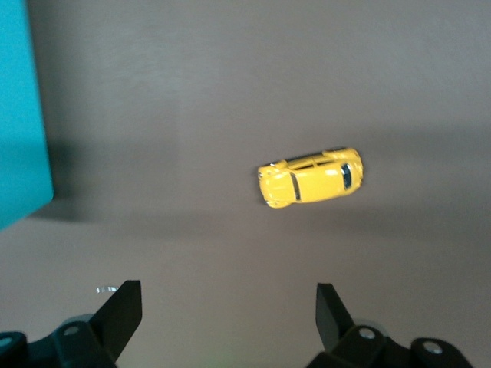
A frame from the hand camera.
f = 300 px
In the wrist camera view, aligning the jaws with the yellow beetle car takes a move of 87 mm to the right and 64 mm up.
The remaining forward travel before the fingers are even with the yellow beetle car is 128 mm.
